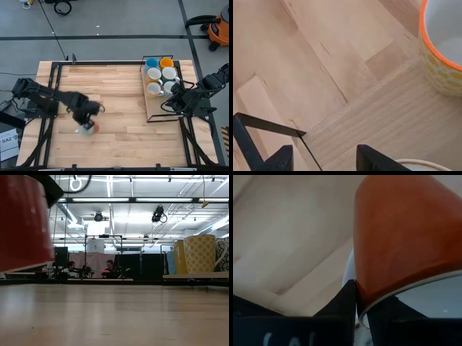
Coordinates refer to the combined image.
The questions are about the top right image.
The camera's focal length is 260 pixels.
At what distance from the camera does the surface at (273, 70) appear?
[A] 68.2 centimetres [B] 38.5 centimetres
B
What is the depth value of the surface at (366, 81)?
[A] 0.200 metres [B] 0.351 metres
B
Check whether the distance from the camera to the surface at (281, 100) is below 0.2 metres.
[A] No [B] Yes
A
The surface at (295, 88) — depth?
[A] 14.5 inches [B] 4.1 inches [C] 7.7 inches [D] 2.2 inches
A
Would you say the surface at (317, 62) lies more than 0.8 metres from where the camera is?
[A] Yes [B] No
B
